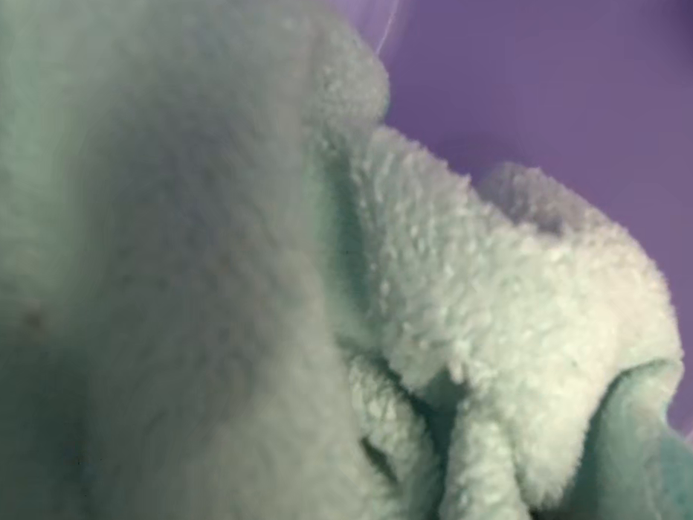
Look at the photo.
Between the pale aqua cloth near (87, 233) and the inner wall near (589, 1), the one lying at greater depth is the inner wall.
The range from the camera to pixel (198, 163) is 2.7 inches.
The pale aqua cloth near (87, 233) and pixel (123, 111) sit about 0.6 inches from each other.
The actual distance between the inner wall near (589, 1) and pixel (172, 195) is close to 4.4 inches.
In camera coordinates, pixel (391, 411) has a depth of 2.8 inches.
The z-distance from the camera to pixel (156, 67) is 2.9 inches.
